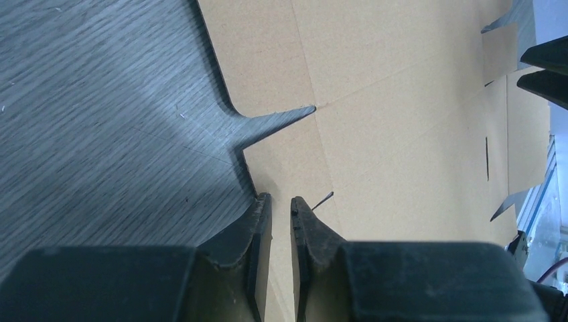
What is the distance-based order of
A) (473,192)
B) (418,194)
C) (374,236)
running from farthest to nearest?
(473,192) > (418,194) > (374,236)

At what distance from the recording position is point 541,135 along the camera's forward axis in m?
0.421

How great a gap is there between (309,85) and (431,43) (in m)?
0.142

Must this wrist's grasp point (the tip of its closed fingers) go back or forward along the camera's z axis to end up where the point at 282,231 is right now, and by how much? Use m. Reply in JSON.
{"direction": "forward", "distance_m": 0.022}

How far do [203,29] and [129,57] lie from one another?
1.39 inches

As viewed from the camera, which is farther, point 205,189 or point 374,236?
point 374,236

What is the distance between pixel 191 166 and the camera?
13.7cm

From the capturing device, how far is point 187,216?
0.454ft

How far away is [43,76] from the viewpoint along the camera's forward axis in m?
0.101

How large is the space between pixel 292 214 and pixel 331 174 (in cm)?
8.3

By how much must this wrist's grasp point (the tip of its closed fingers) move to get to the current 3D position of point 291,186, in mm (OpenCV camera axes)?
(7, -4, 21)

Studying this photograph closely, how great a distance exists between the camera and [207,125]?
0.139 m

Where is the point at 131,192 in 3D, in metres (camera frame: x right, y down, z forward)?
(-0.065, 0.012, 0.122)

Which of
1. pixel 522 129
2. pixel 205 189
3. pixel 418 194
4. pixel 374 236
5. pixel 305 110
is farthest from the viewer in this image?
pixel 522 129

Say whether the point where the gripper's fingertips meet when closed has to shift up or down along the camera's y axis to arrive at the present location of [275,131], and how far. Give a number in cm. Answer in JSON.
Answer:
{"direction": "up", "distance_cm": 3.5}

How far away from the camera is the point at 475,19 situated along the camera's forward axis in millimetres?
286

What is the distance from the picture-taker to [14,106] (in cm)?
9.7

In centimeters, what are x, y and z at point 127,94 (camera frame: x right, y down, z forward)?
(-6.4, -2.8, 11.7)

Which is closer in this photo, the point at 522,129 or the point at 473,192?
the point at 473,192

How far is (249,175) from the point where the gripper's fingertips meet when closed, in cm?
2.1

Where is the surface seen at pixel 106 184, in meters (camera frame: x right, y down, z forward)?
(-0.072, 0.009, 0.116)

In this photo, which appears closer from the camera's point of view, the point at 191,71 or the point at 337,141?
the point at 191,71

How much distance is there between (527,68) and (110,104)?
491 millimetres

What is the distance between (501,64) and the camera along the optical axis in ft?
1.097

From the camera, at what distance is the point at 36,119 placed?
0.331ft

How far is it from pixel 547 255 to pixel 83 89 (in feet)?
2.724

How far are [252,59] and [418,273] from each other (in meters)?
0.135
